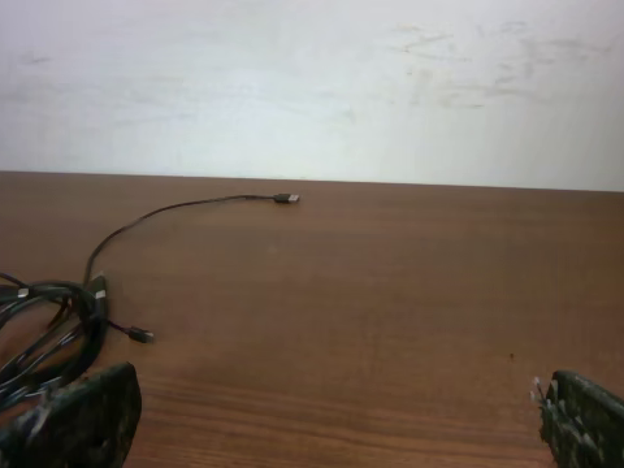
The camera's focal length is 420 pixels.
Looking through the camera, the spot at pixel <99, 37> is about 601 millimetres away.
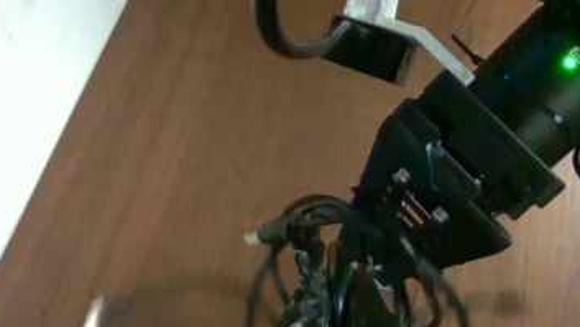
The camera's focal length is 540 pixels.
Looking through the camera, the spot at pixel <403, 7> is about 578 millimetres away.
